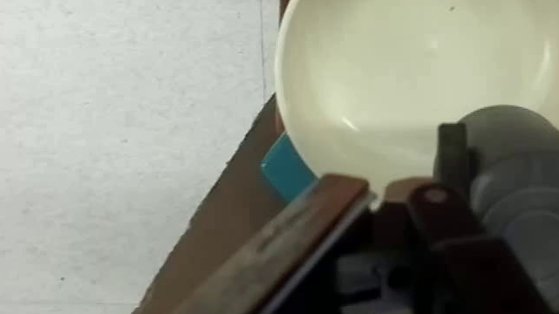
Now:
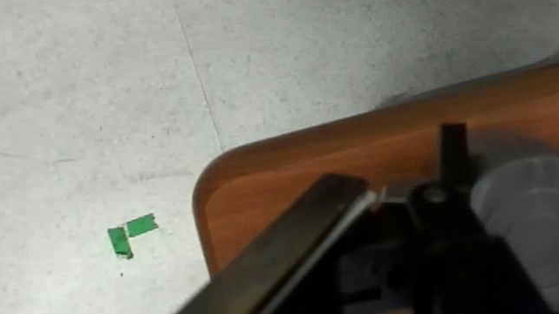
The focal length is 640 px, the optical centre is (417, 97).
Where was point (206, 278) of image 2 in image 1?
out of view
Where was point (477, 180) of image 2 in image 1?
on the gripper
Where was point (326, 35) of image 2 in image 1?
out of view
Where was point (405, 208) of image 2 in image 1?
on the gripper
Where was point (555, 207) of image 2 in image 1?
on the gripper
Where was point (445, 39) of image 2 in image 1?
out of view
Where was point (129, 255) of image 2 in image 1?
out of view
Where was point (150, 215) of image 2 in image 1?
out of view
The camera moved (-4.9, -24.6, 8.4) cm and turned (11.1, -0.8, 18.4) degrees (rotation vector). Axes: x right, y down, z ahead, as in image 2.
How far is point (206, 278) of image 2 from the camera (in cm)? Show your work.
Same point in image 1: out of view, so can't triangulate
Estimated depth ≈ 93.1 cm
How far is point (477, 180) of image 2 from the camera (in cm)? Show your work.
Same point in image 1: it moves with the camera, so can't triangulate
Estimated depth ≈ 13.8 cm
